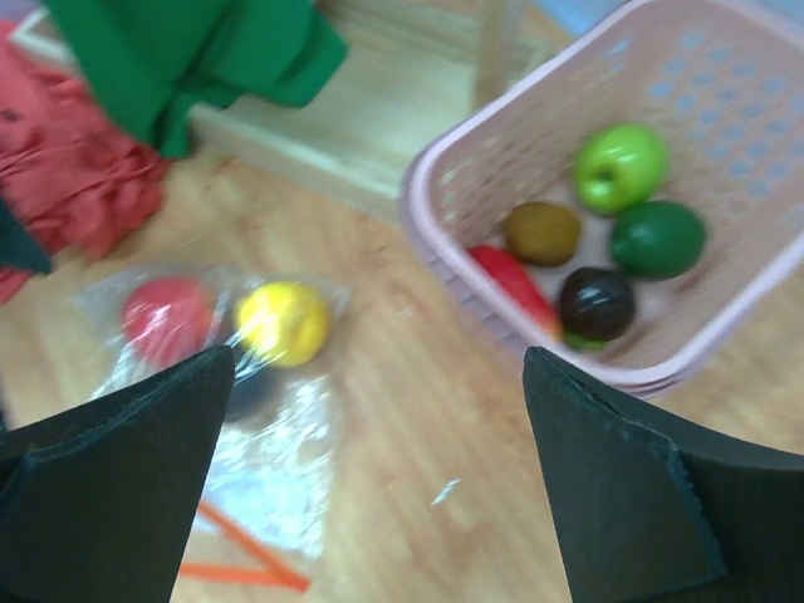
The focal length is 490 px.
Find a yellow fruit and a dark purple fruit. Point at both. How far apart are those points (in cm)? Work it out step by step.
Yellow fruit: pixel (283, 320), depth ≈ 38.8 cm
Dark purple fruit: pixel (596, 302), depth ≈ 38.4 cm
Gap in the image plane ≈ 24.7 cm
Depth gap = 38.8 − 38.4 = 0.4 cm
Straight-line distance = √(gap in the image plane² + depth gap²) = √(24.7² + 0.4²) = 24.7 cm
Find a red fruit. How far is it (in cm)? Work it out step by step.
Position in the image: (498, 263)
Edge pixels: (480, 245), (559, 324)
Apparent span = √((559 − 480)² + (324 − 245)²) = 112 px
Real span ≈ 9.3 cm
Depth = focal length × real span ÷ apparent span = 490 × 9.3 ÷ 112 = 40.7 cm
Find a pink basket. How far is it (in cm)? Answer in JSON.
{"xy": [707, 72], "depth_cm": 37.2}
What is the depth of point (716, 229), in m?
0.441
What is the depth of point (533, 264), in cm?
43.4
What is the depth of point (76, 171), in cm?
47.0
